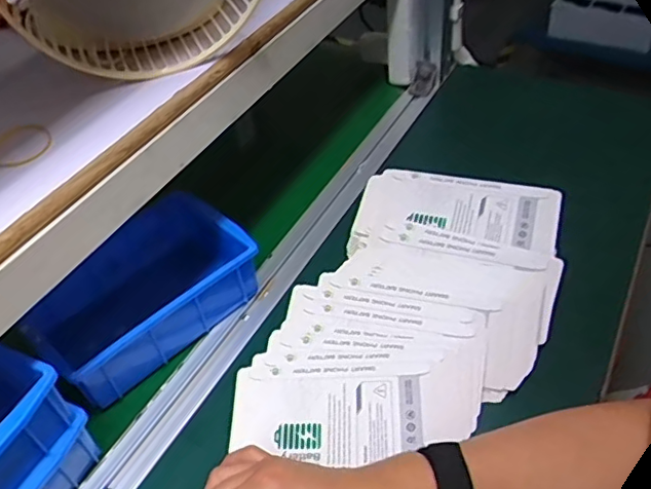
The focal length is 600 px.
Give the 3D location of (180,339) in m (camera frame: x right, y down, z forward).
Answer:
(-0.133, 0.087, 0.548)

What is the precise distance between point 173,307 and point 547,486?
1.070 ft

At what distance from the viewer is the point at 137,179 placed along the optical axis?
1.405 feet

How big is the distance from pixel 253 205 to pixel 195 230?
565 mm

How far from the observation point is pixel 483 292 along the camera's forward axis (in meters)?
0.518

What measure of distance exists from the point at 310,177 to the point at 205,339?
585mm

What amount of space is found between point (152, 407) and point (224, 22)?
32.7 cm

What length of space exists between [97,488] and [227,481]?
0.156 m

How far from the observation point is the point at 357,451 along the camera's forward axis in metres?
0.467

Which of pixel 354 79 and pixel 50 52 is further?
pixel 354 79

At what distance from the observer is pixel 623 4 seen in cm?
179.0

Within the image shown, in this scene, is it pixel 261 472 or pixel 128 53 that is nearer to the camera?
pixel 261 472

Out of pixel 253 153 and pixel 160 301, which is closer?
pixel 160 301

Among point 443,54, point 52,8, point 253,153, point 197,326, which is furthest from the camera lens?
point 253,153

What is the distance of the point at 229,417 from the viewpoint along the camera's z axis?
495mm

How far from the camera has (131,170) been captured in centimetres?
42.4

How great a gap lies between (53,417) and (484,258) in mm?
370

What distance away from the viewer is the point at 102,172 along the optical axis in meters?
0.395

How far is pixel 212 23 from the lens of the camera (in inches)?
19.03

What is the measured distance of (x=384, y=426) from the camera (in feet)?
1.554

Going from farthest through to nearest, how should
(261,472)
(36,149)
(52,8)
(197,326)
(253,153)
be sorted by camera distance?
(253,153)
(197,326)
(52,8)
(36,149)
(261,472)

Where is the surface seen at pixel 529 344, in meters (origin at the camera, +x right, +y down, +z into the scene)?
(0.177, 0.087, 0.520)

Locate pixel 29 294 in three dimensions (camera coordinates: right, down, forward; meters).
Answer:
(-0.183, 0.031, 0.371)
